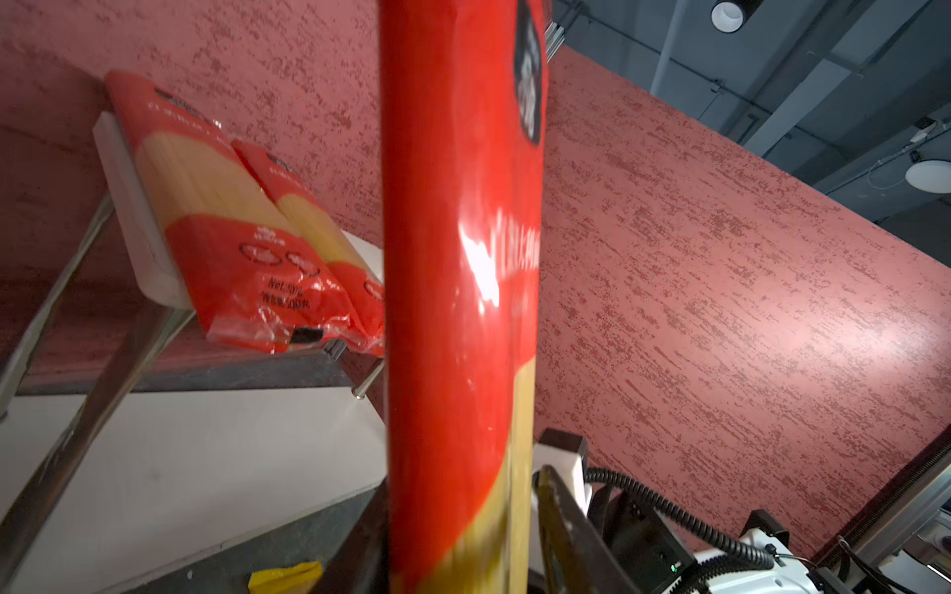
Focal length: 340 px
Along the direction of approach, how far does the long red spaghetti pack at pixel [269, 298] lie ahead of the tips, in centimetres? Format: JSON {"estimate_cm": 9.3}
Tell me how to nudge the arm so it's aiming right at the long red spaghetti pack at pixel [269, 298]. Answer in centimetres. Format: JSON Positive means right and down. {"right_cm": -10.3, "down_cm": -0.9}
